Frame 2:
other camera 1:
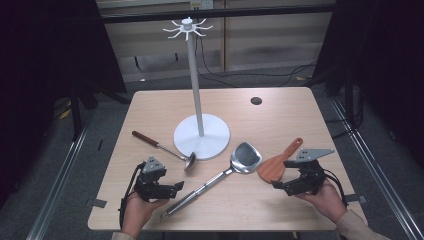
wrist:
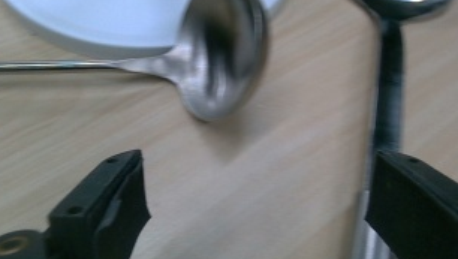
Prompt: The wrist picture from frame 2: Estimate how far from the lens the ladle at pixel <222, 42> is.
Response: Roughly 6.5 inches.

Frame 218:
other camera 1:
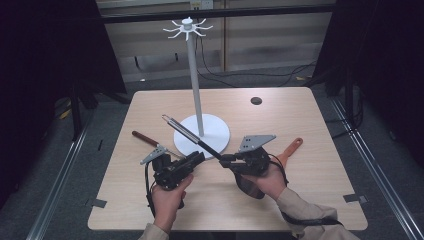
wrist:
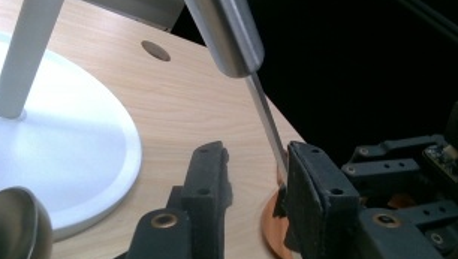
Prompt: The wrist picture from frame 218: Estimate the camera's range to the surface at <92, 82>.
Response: Roughly 12.5 inches.

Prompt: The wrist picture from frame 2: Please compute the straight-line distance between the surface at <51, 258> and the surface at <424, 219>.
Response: Roughly 3.2 inches.

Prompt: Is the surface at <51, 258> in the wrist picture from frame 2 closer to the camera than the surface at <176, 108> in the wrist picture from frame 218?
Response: Yes.

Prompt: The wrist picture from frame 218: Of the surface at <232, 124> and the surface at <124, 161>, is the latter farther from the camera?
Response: No.

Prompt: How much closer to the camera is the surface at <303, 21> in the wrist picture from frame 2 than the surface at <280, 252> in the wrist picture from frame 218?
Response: 3.0 inches.

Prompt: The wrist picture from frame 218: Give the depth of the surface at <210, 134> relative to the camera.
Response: Roughly 16.1 inches.

